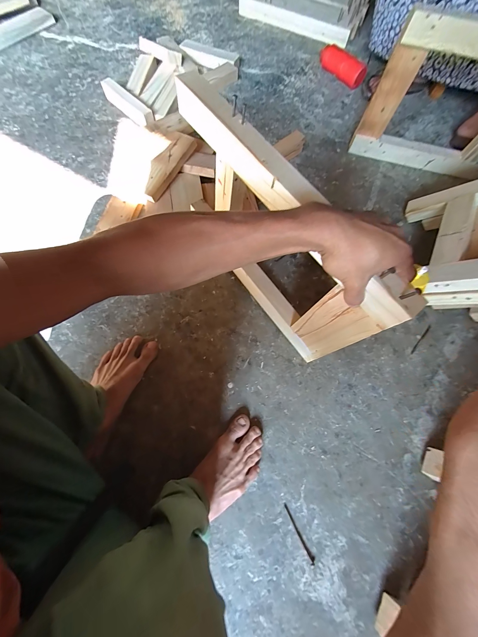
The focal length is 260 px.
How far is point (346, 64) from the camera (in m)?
0.87
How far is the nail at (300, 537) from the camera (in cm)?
44.8
